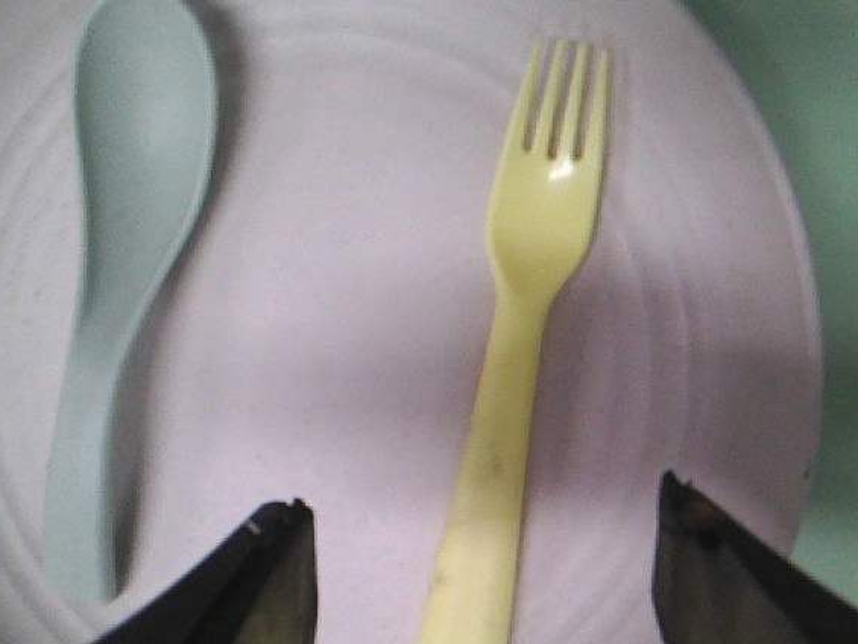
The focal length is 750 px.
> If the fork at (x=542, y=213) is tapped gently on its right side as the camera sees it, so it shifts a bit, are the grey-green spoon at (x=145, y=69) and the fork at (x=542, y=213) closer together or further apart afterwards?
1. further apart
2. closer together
2.
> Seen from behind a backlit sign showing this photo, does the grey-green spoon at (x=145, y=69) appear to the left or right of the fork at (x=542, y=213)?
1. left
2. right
2.
